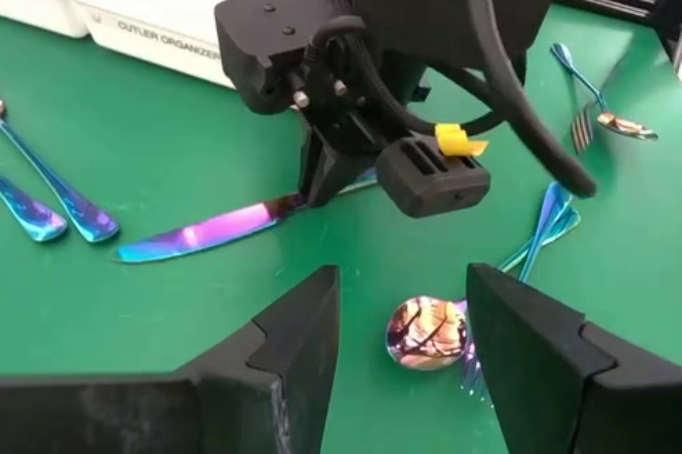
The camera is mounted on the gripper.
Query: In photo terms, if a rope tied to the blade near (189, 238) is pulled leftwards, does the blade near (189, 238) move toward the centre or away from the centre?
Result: away from the centre
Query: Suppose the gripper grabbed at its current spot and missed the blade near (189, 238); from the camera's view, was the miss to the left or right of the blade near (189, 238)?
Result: right
